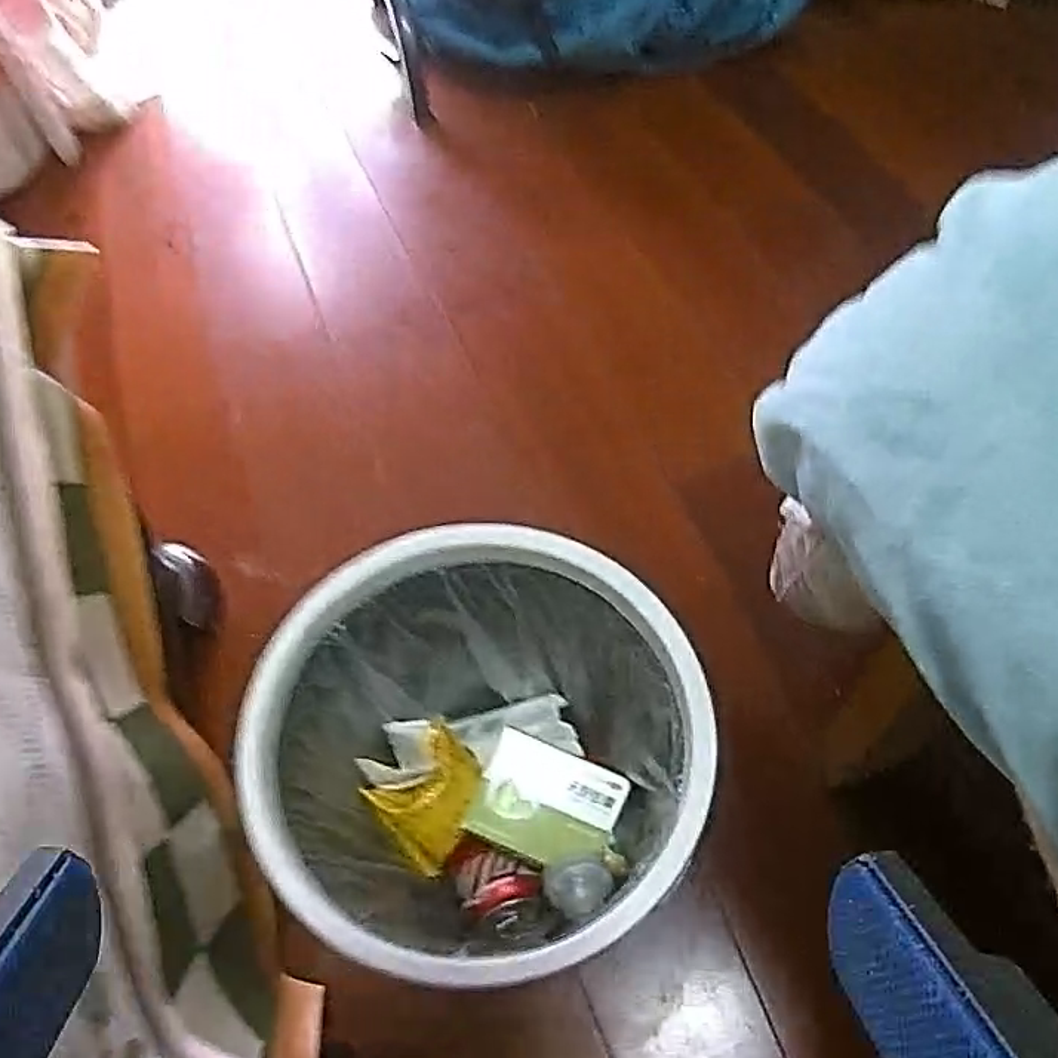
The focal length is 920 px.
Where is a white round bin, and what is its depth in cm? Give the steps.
Location: (294, 663)
Edges: (239, 804), (712, 709)
Size in pixels = √((712 - 239)² + (804 - 709)²) = 482 px
Physical size ≈ 25.3 cm
Depth = focal length · physical size / size in pixels = 920 · 25.3 / 482 = 48.3 cm
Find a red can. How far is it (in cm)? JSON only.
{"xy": [494, 885], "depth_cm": 58.0}
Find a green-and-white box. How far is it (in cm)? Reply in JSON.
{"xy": [553, 789], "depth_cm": 54.9}
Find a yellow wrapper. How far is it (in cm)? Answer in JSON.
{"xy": [423, 803], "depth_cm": 59.9}
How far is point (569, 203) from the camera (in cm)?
101.5
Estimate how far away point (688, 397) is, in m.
0.873
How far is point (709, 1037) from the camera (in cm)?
62.6
